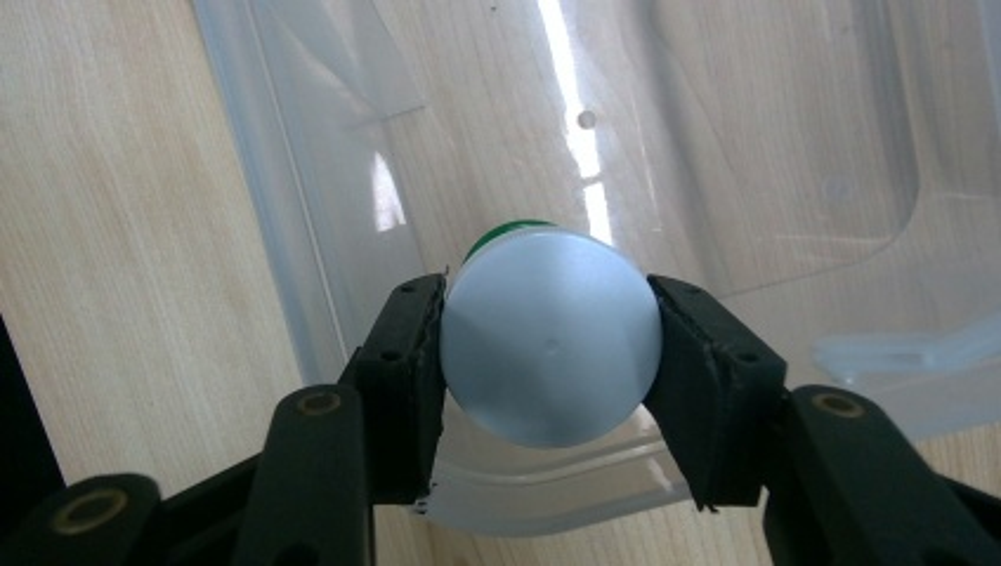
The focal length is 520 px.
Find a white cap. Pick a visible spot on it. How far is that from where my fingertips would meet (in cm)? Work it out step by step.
Where the fingertips would meet: at (540, 312), depth ≈ 11.2 cm
White cap: at (551, 317), depth ≈ 8.6 cm
Ahead = object depth - fingertip depth = 8.6 - 11.2 = -2.6 cm
Right of the fingertips ≈ 0.0 cm
Down from the fingertips ≈ -0.1 cm
Straight-line distance = sqrt(ahead^2 + right^2 + down^2) = sqrt((-2.6)^2 + 0.0^2 + (-0.1)^2) = 2.6 cm
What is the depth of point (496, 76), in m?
0.17
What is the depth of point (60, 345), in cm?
18.5
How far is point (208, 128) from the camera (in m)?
0.18
